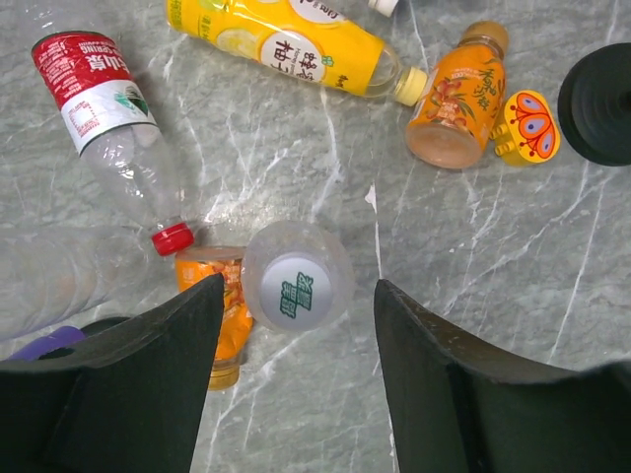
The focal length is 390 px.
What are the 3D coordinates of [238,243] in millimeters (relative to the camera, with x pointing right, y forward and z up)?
(-71, 359, -5)

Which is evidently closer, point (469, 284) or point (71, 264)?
point (71, 264)

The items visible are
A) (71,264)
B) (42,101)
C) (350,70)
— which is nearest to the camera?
(71,264)

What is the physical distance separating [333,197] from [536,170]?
7.59 inches

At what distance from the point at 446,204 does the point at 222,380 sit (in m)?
0.254

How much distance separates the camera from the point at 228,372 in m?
0.324

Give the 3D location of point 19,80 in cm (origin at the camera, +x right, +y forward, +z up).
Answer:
(-27.3, 35.3, 14.7)

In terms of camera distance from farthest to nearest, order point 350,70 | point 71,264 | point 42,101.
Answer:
point 42,101 > point 350,70 > point 71,264

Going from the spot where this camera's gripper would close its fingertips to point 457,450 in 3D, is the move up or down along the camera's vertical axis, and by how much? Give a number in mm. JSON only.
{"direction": "down", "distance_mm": 19}

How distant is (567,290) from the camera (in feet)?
1.192

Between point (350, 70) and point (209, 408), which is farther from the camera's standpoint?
point (209, 408)

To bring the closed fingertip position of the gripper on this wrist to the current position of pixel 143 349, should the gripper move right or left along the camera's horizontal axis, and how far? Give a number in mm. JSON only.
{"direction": "left", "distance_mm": 29}

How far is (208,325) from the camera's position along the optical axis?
0.126m

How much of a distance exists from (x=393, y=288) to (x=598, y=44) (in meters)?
0.386

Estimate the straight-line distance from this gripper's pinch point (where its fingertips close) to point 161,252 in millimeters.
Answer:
210

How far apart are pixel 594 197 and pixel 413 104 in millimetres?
195

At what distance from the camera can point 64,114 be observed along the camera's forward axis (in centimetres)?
29.9

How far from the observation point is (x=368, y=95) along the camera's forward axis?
1.094ft

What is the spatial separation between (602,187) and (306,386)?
33.8cm

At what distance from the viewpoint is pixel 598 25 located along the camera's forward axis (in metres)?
0.356

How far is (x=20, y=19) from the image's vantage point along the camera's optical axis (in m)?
0.307

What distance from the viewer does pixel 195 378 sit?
0.112m

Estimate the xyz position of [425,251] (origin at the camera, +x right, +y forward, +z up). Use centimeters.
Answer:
(10.4, 36.1, -1.2)

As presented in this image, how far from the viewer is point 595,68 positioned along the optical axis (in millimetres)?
341

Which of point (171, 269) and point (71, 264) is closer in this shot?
point (71, 264)

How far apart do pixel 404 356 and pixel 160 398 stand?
0.059 meters

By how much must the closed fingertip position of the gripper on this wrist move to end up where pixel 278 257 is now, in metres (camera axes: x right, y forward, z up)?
(-0.008, 0.001, 0.010)
